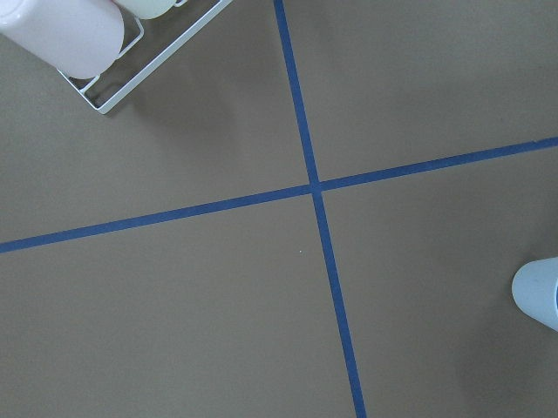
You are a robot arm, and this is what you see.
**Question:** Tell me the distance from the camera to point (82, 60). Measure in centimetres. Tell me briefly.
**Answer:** Maybe 32.8 cm.

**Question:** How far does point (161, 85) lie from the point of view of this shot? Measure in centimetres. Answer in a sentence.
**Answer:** It's 43.1 cm away.

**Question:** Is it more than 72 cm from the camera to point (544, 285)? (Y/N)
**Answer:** N

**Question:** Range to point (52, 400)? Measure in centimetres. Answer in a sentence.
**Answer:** The depth is 41.1 cm.

